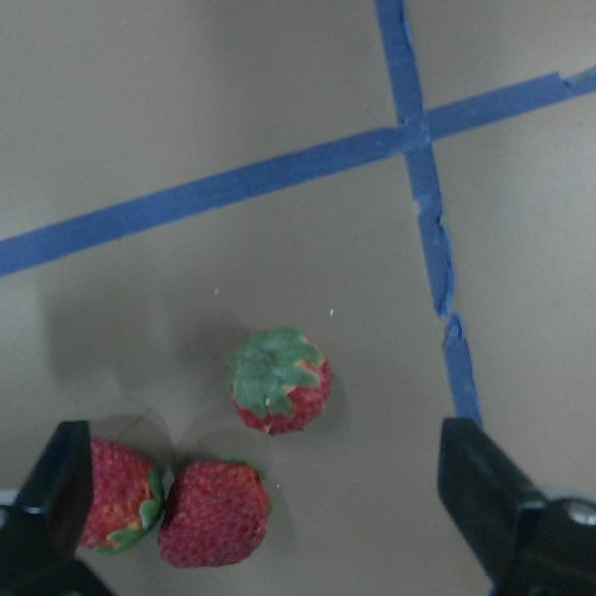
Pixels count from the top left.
Is the closest approach of the TCP's axis to the strawberry @ 219,502 within 0.05m? yes
Looking at this photo, what's the depth of the strawberry @ 219,502? 0.17m
